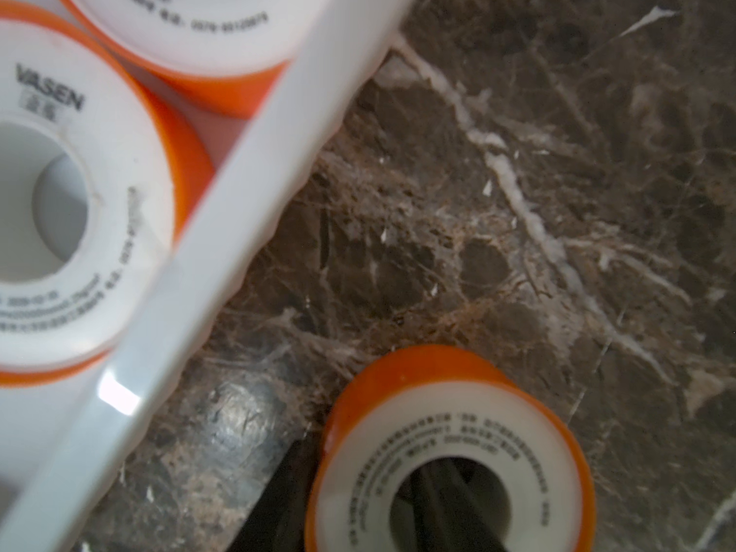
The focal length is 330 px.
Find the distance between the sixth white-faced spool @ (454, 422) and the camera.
Estimated at 77 mm.

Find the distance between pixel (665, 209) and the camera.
Estimated at 103 mm.

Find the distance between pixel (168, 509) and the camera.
Estimated at 103 mm.

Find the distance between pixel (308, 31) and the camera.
Estimated at 66 mm.

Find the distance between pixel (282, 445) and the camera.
Estimated at 103 mm.

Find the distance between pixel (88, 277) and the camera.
Estimated at 69 mm.

